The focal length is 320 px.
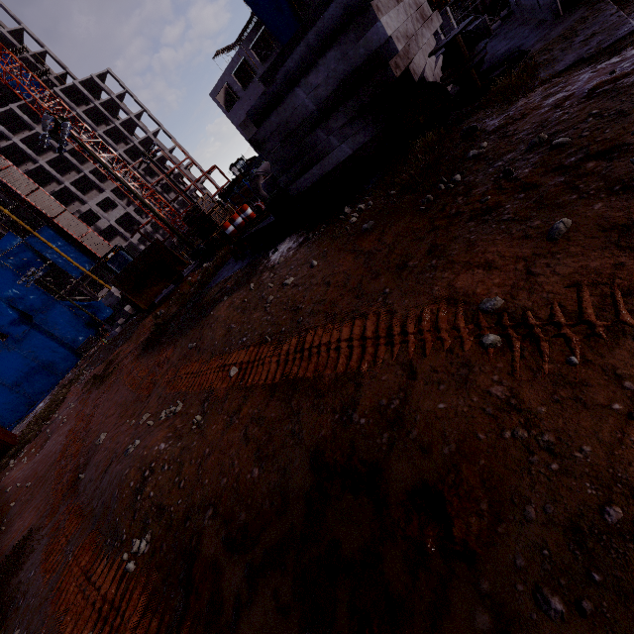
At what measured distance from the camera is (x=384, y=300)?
3.28 metres

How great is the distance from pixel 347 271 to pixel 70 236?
58.8 meters

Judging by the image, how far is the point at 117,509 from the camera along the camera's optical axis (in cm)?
383

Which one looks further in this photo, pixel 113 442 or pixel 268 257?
pixel 268 257

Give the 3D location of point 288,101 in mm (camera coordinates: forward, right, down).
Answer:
(7242, -645, -4922)

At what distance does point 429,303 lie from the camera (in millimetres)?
2762

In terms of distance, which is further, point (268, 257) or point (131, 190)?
point (131, 190)

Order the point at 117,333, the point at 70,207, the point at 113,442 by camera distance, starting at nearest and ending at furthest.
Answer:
the point at 113,442
the point at 117,333
the point at 70,207

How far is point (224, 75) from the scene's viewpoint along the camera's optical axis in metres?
38.5

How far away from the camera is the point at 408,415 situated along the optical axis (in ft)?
6.82

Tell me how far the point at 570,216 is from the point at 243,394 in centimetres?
374

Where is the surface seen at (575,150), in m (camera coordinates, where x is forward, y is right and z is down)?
(2.99, 2.43, -1.57)

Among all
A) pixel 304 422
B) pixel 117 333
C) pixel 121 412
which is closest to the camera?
pixel 304 422

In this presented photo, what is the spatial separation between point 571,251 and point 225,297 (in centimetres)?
726

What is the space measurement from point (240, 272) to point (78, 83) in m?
72.2

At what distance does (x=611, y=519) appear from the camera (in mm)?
1226

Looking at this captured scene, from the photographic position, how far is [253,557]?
7.68 ft

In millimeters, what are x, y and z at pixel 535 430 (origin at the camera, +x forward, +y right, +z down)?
(1583, 1091, 566)

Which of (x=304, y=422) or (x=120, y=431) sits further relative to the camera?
(x=120, y=431)

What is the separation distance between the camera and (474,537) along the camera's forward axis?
1470mm

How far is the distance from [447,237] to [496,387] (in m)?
2.06

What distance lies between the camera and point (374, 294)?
3557 millimetres

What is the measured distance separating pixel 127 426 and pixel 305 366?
4738mm
